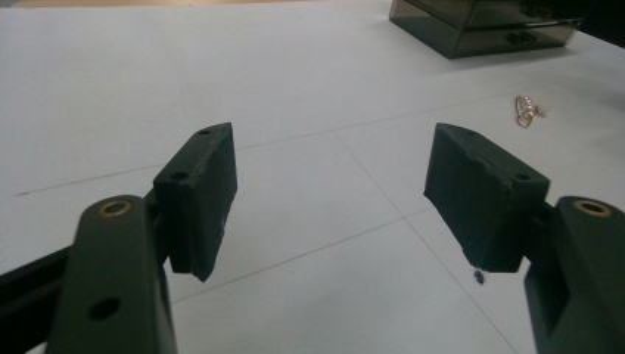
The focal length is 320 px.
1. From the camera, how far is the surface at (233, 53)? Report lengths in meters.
Estimated at 0.327 meters.
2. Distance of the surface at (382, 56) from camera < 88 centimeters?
Yes
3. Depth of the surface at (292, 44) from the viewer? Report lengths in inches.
Looks like 14.2 inches.
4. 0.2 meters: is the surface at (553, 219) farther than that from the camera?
No
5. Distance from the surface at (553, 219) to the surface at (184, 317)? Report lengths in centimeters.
Close to 14.0 centimeters.
